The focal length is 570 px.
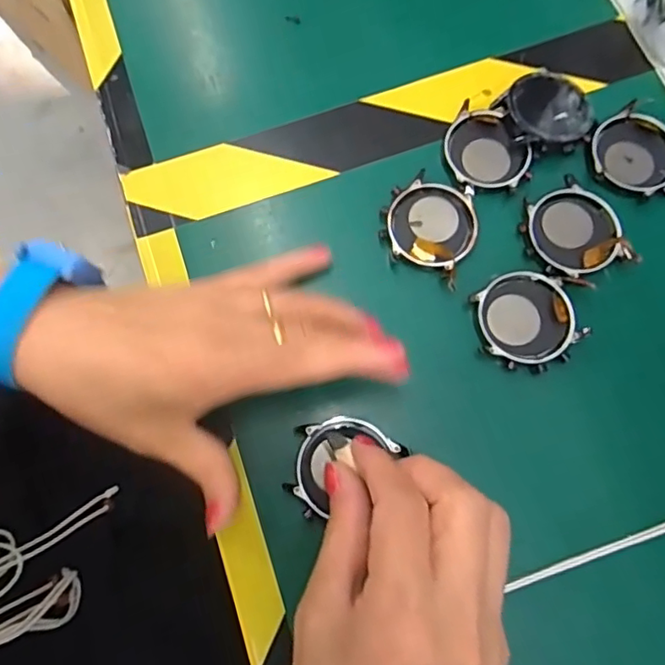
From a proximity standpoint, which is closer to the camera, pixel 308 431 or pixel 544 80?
pixel 308 431

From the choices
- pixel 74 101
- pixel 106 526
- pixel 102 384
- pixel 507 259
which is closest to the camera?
pixel 102 384

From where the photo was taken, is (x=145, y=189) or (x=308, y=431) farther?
(x=145, y=189)

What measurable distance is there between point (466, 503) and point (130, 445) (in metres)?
0.132

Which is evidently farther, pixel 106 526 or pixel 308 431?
pixel 106 526

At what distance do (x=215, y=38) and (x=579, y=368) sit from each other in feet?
2.871

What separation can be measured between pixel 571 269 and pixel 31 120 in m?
1.244

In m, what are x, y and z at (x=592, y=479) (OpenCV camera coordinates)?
(0.126, 0.071, 0.288)

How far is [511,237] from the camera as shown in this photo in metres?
0.288

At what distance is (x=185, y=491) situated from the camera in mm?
422

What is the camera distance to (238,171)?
0.971 feet

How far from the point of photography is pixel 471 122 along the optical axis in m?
0.300

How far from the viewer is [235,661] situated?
416 millimetres

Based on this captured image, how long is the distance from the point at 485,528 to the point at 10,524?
0.295 metres

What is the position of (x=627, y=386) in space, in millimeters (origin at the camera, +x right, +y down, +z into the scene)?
(145, 26, 291)

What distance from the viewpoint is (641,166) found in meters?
0.296

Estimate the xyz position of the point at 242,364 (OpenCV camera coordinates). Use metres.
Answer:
(-0.034, 0.012, 0.212)

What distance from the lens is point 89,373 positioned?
0.217m

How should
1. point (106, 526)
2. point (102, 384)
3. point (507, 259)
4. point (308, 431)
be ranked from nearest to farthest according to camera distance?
point (102, 384), point (308, 431), point (507, 259), point (106, 526)

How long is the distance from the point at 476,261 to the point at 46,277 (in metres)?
0.201

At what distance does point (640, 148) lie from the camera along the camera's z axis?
0.297m

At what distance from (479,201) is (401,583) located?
190 millimetres

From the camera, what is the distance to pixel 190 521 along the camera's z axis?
416 mm
